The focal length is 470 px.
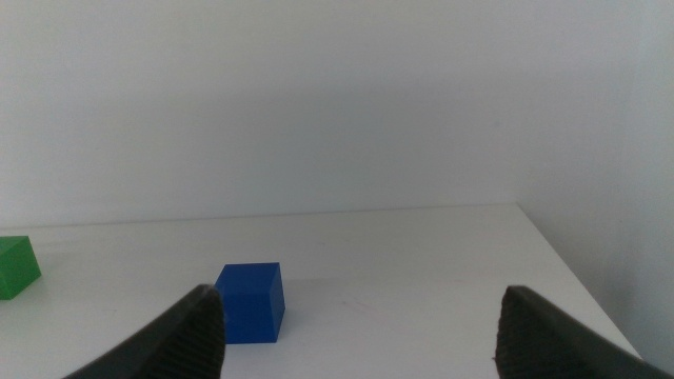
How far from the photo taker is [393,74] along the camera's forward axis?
0.605 meters

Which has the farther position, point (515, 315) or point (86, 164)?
point (86, 164)

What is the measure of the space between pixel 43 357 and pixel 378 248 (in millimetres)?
350

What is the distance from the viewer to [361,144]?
64.0cm

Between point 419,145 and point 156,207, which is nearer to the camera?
point 419,145

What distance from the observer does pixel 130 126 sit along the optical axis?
2.117 feet

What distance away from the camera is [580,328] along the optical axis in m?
0.093

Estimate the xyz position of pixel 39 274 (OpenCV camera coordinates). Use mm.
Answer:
(-338, 96, 556)

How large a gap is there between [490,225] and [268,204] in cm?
30.1

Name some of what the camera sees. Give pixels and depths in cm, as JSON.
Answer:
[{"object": "blue cube", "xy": [251, 301], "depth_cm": 39.3}]

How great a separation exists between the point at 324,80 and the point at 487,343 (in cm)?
37.3

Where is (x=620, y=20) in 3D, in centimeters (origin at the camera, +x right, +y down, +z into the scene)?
(34.8, -20.5, 57.1)

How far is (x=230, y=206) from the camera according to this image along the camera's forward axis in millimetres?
681

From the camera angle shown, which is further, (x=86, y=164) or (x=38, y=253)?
(x=86, y=164)

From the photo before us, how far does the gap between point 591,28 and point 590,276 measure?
13.57 inches

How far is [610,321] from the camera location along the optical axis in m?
0.401

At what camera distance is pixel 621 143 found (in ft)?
2.044

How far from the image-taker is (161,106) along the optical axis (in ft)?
2.077
